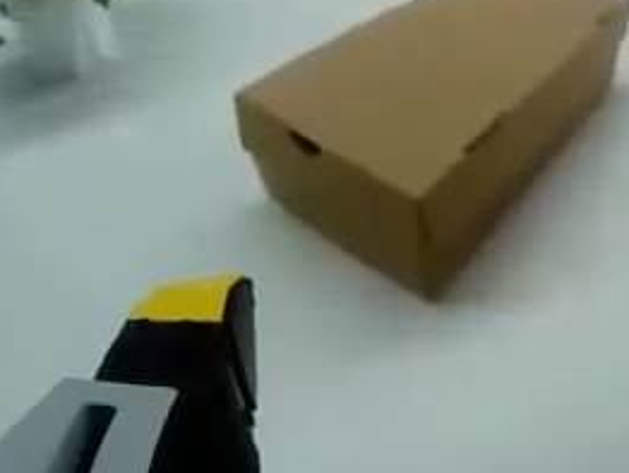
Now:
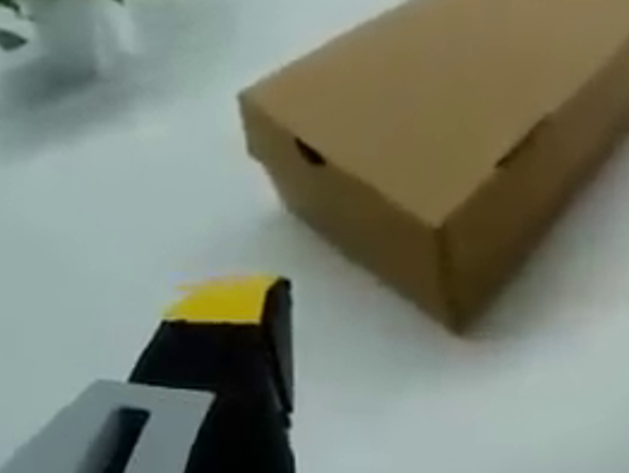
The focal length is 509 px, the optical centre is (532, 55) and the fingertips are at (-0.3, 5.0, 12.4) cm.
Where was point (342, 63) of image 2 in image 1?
[326, 68]
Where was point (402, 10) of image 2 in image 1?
[375, 23]
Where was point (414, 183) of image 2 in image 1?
[396, 165]
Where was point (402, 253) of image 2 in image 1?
[383, 231]
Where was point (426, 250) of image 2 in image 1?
[406, 226]
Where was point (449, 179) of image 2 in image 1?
[425, 162]
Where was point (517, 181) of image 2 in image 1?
[480, 166]
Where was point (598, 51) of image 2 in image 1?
[549, 60]
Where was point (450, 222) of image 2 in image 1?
[428, 195]
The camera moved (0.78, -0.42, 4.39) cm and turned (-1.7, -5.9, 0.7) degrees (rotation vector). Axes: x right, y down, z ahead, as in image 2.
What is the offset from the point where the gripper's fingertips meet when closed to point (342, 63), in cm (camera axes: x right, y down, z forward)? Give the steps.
In image 1: (326, 68)
Lens distortion: too large to triangulate
Depth ~ 27.6 cm
Right of the camera ~ -10.8 cm
Down from the camera ~ 0.4 cm
From the fingertips = (right, down, depth) - fingertips = (-10.8, 0.4, 27.6) - (-0.3, 5.0, 12.4) = (-10.5, -4.6, 15.2) cm
If I closed now, would that point be between the fingertips? no
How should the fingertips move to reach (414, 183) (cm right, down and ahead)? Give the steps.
In image 1: (396, 165)
Lens distortion: small
With the camera's turn undone = (396, 165) rotated by (1.7, 5.9, -0.7) degrees = (453, 148)
Disparity in x = 453 - 414 = 39 px
Pixels from centre = 453 - 532 = -79 px
Depth = (focal length * move right - pixels from centre * move ahead) / disparity = (509 * 0.78 - (-79) * 4.39) / 39 = (397.02 - (-346.81)) / 39 = 743.83 / 39 = 19.1 cm
Right of the camera ~ -4.6 cm
Down from the camera ~ 5.0 cm
From the fingertips = (right, down, depth) - fingertips = (-4.6, 5.0, 19.1) - (-0.3, 5.0, 12.4) = (-4.3, 0.0, 6.7) cm
If I closed now, would that point be between the fingertips? no
